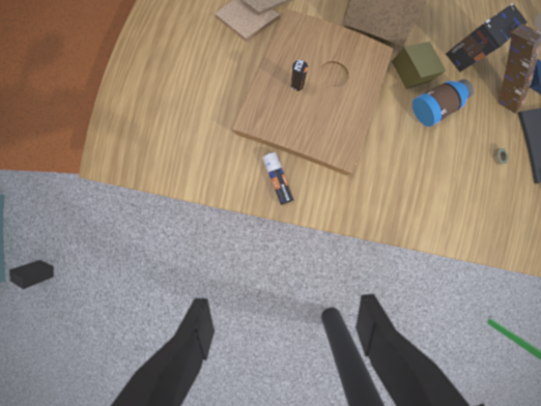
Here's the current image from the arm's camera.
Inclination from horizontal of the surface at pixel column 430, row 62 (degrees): 0
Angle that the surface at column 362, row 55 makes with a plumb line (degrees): 90
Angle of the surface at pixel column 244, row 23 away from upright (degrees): 90
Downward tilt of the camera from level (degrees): 87
